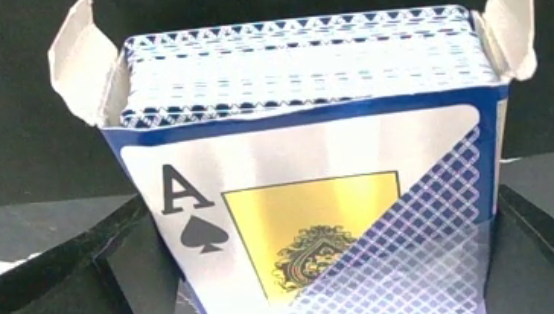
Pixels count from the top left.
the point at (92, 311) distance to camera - 0.098 m
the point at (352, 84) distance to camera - 0.106 m
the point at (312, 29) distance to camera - 0.115 m
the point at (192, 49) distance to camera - 0.119 m
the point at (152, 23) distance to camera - 0.128 m
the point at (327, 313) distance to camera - 0.145 m
